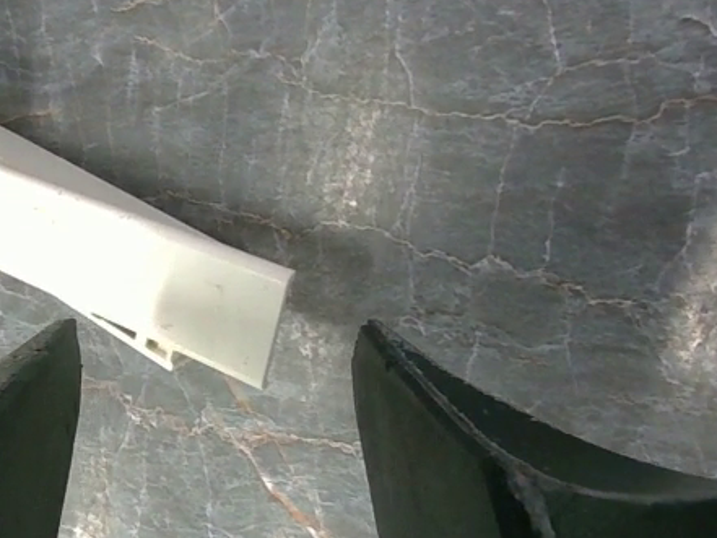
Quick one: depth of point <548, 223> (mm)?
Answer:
about 157 mm
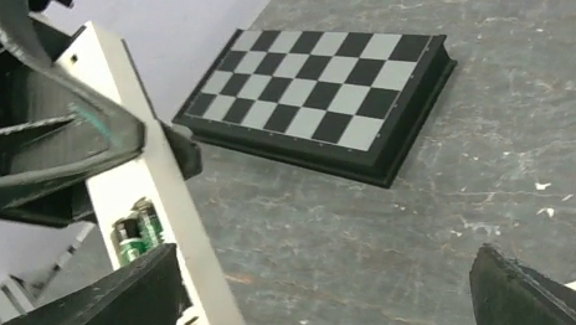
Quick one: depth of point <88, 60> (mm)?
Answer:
about 234 mm
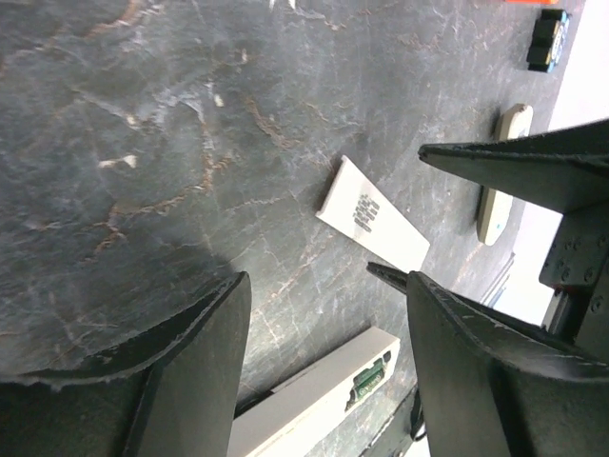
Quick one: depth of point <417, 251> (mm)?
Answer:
about 291 mm
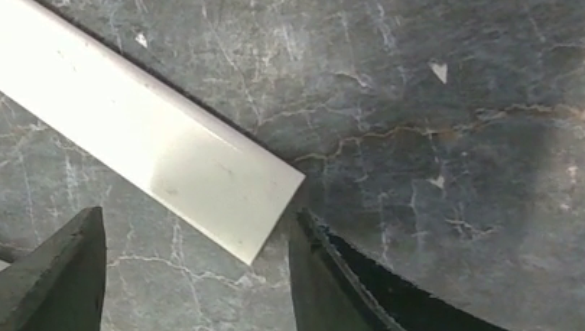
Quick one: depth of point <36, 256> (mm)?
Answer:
about 106 mm
